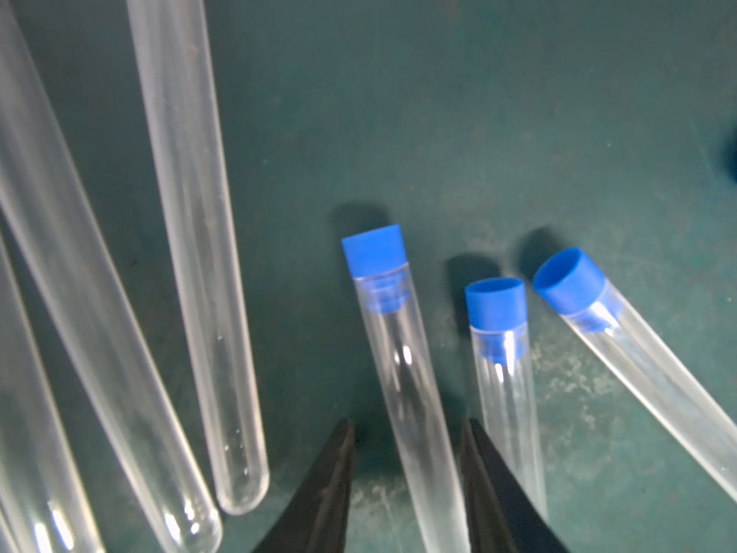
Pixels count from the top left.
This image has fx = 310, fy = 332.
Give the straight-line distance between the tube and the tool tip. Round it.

About 0.03 m.

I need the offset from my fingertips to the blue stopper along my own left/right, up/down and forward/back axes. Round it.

Left 0.01 m, up 0.06 m, forward 0.01 m.

